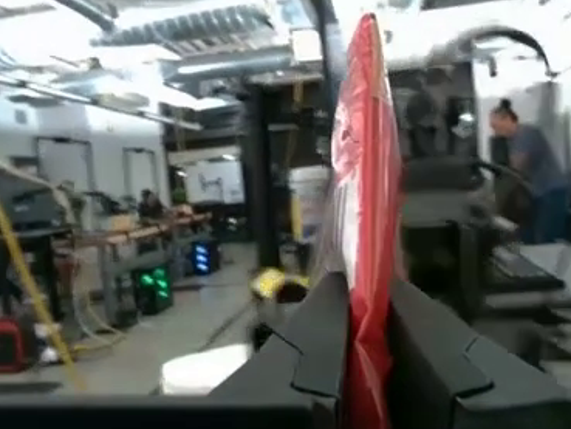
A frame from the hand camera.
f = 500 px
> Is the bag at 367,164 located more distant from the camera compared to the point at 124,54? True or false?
false
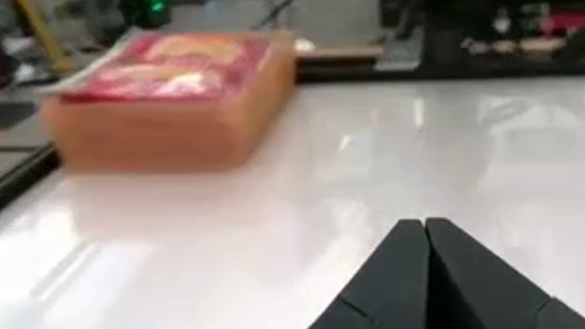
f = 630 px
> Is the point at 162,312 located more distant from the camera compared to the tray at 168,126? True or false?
false
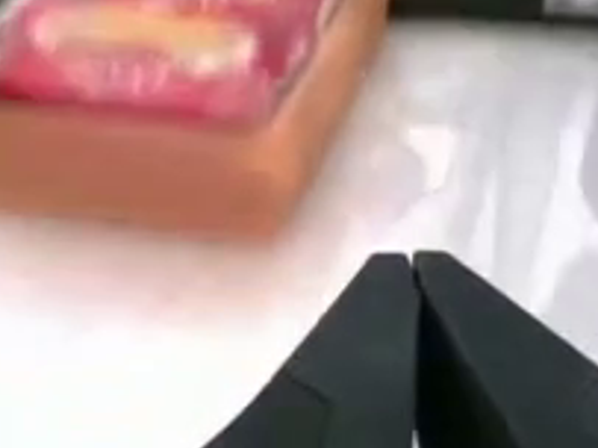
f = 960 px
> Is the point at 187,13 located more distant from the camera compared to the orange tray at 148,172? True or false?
true
